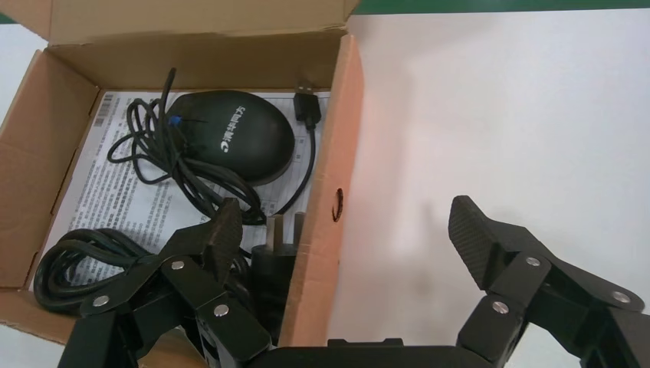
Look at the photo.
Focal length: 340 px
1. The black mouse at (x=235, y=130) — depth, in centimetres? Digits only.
19.6
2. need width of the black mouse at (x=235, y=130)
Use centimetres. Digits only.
4.9
